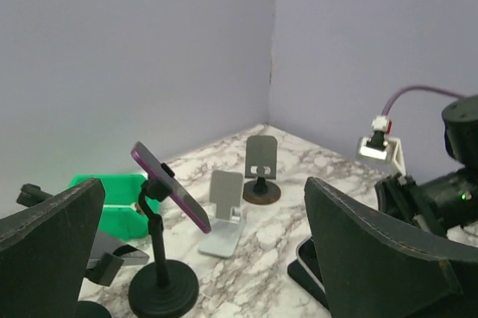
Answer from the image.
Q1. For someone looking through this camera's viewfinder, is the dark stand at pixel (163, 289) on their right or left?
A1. left

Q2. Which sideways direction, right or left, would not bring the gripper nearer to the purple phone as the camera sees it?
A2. right

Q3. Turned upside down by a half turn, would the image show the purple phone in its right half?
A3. yes

